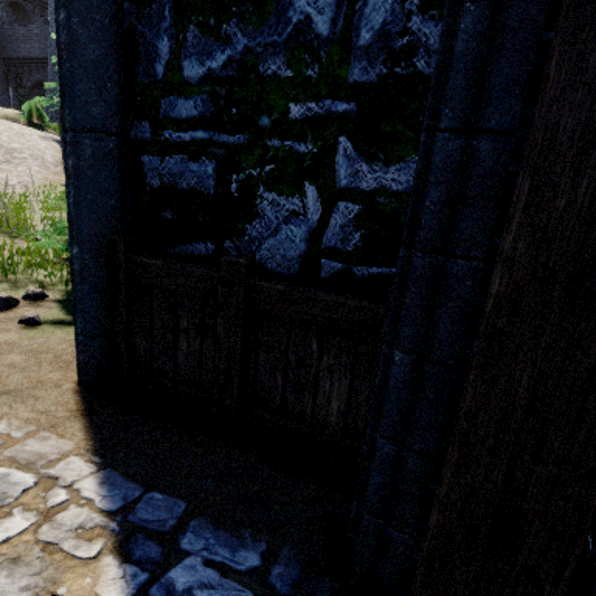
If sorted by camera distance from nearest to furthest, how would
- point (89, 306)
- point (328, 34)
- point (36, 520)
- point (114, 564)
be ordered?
point (114, 564), point (36, 520), point (328, 34), point (89, 306)

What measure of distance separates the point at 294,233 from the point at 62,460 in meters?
1.87

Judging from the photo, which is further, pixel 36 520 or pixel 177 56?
pixel 177 56

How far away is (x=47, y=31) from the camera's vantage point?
46.9m

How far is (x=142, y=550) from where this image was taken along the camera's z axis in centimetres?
211

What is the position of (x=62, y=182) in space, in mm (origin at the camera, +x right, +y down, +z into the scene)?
(-8993, -4259, 18765)

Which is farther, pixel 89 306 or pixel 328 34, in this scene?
pixel 89 306

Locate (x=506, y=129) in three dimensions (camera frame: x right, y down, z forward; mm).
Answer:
(574, -456, 1526)

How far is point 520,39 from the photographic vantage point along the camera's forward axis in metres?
1.48

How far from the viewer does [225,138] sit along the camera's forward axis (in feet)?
9.70

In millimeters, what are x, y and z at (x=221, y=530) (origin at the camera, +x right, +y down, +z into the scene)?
(-385, 1155, 2305)

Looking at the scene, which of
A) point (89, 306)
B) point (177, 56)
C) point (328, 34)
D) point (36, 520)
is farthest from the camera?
point (89, 306)

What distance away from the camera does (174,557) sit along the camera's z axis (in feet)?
6.85

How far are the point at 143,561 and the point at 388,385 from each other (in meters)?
1.34

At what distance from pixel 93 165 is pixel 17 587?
2.43 m

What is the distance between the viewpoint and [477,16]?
1.54 m

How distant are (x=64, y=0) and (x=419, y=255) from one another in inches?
104

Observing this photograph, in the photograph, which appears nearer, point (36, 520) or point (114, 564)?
point (114, 564)

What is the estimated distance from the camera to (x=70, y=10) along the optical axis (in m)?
2.95

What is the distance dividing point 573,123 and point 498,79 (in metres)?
0.30

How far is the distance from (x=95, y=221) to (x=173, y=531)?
2.05m

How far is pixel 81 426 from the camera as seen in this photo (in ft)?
10.0

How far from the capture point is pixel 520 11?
1.47 meters
